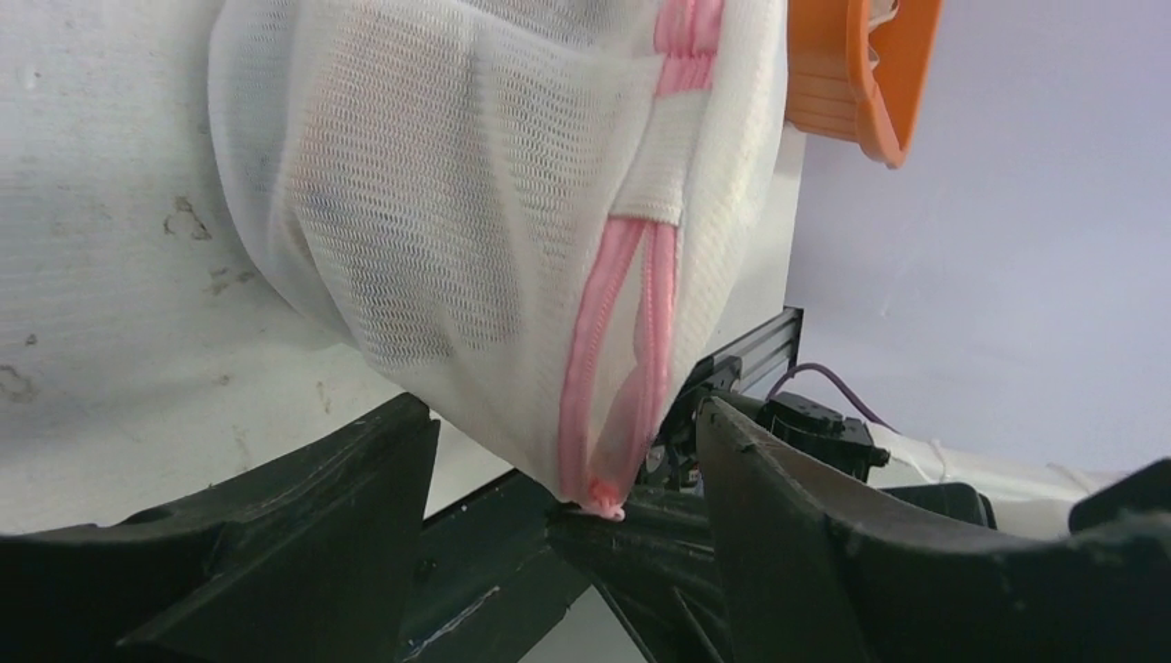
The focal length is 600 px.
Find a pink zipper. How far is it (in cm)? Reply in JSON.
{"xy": [599, 477], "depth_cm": 14.2}
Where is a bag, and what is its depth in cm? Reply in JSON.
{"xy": [493, 158], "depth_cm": 12.1}
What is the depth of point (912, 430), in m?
0.710
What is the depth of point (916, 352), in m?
0.689
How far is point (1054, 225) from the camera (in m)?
0.590
